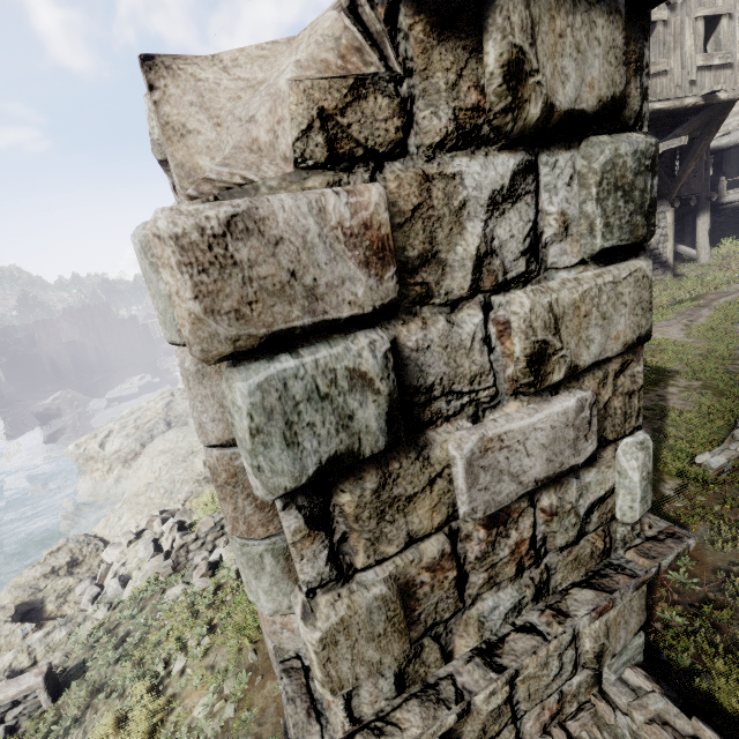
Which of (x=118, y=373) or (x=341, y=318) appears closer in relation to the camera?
(x=341, y=318)

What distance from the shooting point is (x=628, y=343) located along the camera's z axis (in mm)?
2303

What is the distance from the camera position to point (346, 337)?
62.8 inches

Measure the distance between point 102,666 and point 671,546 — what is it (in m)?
8.47

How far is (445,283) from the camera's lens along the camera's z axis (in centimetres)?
175

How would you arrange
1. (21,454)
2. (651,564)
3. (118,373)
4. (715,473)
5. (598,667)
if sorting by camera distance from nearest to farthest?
(651,564) < (598,667) < (715,473) < (21,454) < (118,373)

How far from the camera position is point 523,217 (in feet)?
6.10

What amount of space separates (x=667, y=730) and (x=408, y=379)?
344 cm

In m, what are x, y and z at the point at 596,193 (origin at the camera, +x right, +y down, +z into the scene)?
(1.19, -0.92, 1.93)

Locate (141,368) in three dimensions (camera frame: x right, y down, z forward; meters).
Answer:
(-44.67, -0.11, 72.38)

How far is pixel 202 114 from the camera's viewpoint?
157 centimetres

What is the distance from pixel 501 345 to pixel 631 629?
9.21 feet

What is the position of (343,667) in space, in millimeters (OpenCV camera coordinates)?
(-134, 1535, 1900)

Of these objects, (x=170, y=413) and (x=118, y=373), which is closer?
(x=170, y=413)

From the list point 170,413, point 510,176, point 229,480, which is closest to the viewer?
point 510,176

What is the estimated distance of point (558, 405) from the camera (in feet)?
7.07

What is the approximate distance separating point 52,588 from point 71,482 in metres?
15.3

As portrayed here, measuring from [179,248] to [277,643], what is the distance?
8.87ft

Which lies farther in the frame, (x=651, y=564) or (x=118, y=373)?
(x=118, y=373)

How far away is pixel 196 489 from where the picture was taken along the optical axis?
11648 mm

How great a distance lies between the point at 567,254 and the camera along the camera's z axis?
2.02 metres

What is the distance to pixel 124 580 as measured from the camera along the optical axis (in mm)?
8805

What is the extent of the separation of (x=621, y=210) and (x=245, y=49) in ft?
6.67
